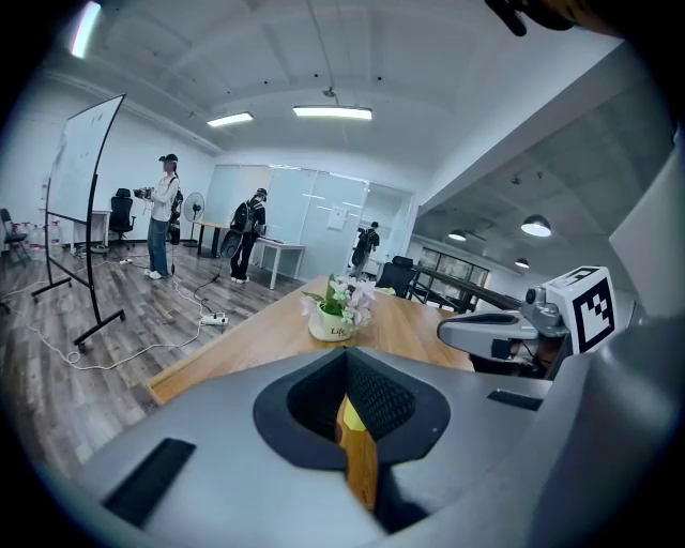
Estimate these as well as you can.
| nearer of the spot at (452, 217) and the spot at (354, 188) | spot at (354, 188) |
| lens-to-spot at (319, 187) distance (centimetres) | 328 |
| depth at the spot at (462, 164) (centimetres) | 146 |
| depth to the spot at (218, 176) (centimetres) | 351 |
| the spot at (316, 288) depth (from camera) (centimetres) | 81 |
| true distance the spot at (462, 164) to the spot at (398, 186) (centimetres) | 169 |
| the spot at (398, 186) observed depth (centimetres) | 306 |
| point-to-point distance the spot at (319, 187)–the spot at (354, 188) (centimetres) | 77 |
